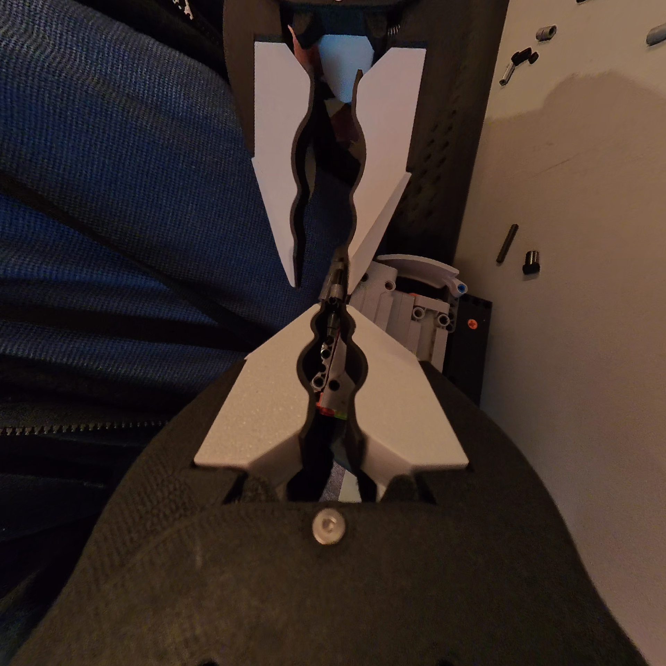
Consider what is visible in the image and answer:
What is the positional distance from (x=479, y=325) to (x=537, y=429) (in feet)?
0.225

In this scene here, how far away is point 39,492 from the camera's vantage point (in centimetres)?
15.8

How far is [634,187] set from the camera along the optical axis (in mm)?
164

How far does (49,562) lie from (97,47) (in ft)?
1.022

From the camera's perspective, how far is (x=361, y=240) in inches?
5.37

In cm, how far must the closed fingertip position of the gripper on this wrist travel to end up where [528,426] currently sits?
13.8

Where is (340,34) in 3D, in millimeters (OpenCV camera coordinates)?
(3, -128, 119)

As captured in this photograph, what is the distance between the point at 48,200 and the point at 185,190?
0.065 metres

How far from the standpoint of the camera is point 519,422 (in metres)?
0.173

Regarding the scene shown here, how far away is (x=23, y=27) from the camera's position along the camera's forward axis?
0.433 ft

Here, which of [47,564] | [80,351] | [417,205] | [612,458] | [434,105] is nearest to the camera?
[434,105]

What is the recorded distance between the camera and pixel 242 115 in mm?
124

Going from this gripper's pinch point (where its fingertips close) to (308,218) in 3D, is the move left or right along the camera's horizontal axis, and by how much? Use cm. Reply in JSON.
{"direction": "left", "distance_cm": 1.9}

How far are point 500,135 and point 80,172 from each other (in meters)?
0.332

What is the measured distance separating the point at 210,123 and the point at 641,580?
319 mm

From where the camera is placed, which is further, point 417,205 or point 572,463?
point 417,205

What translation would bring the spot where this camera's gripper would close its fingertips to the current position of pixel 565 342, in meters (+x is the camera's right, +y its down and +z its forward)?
(0.138, 0.021, 0.014)

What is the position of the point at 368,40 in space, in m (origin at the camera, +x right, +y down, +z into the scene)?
(0.015, -0.119, 0.113)

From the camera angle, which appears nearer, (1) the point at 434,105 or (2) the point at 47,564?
(1) the point at 434,105

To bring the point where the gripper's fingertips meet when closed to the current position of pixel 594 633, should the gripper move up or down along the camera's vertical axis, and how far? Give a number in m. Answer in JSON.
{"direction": "down", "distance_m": 0.059}

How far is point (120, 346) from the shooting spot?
0.551ft

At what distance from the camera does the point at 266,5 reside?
10.8cm

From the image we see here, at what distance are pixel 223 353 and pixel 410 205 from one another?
0.839ft

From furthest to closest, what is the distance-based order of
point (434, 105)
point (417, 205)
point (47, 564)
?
point (417, 205) > point (47, 564) > point (434, 105)

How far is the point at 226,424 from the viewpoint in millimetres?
72

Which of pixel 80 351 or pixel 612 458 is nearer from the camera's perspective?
pixel 612 458

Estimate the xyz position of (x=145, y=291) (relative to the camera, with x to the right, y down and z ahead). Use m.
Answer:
(-0.116, -0.026, 0.173)
